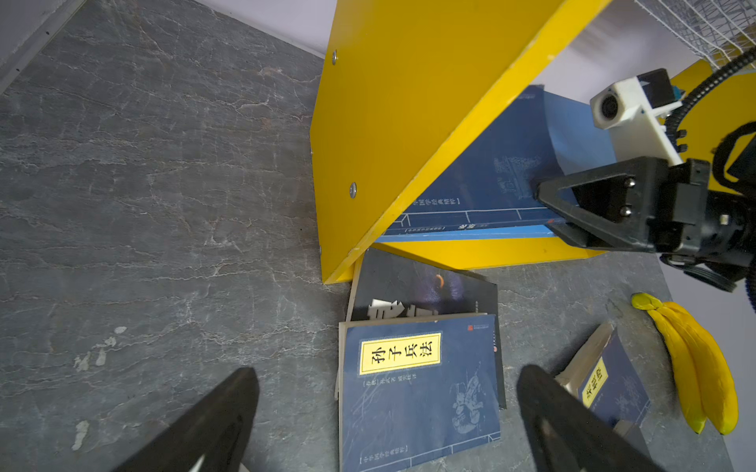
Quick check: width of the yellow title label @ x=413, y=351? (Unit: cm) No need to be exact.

About 3cm

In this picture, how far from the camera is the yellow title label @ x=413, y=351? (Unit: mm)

About 279mm

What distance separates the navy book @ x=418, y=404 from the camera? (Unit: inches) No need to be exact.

About 11in

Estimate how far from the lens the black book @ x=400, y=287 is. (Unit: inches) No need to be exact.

About 12in

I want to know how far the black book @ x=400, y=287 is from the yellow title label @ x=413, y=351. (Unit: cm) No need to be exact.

About 7cm

